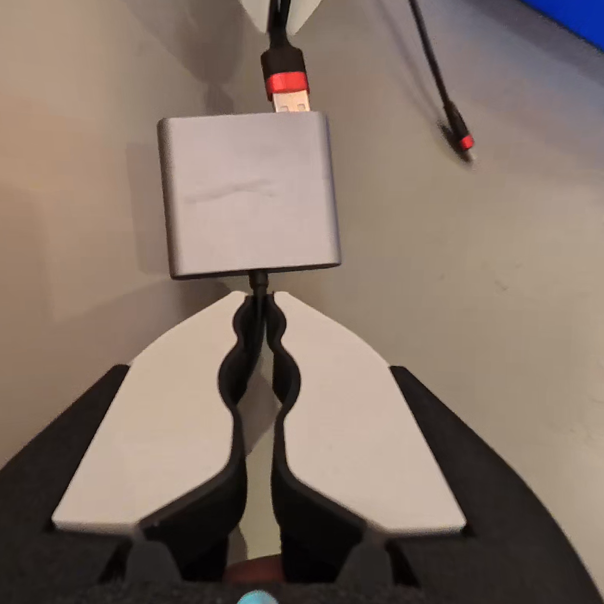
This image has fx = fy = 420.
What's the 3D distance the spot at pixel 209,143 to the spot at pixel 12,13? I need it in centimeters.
Looks like 11.8 cm.
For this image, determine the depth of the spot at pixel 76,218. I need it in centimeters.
Looks like 16.1 cm.
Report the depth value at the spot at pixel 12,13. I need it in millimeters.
The camera is 172 mm from the spot at pixel 12,13.
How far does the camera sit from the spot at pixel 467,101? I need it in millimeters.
Somewhere near 259 mm.
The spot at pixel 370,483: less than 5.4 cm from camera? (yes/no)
no
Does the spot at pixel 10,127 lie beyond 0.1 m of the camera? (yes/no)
yes
